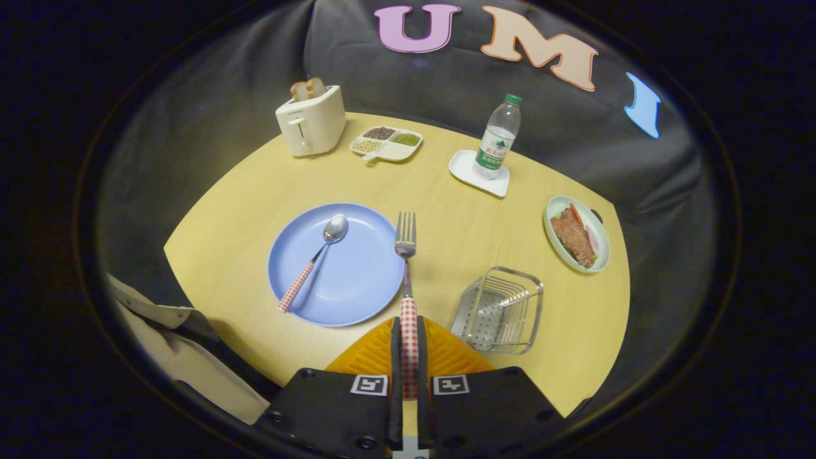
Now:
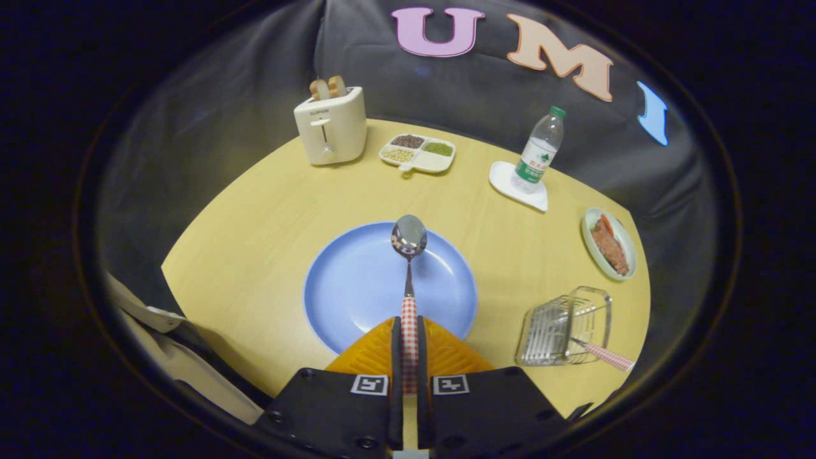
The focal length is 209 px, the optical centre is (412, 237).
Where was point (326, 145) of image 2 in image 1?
[303, 139]
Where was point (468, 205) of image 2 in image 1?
[422, 191]
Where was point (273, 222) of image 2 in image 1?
[258, 207]
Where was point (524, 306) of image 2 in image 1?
[462, 285]
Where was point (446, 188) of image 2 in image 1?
[406, 175]
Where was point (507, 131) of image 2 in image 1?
[481, 121]
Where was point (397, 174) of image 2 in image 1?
[363, 163]
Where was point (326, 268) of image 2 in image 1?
[291, 243]
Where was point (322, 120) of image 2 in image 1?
[297, 119]
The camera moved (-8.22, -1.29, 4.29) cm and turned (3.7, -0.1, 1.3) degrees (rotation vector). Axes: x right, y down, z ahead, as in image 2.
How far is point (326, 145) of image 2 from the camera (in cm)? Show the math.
In image 1: (303, 139)
Lens distortion: too large to triangulate
Depth ≈ 36.2 cm
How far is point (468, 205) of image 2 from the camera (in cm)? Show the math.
In image 1: (422, 191)
Lens distortion: too large to triangulate
Depth ≈ 36.2 cm
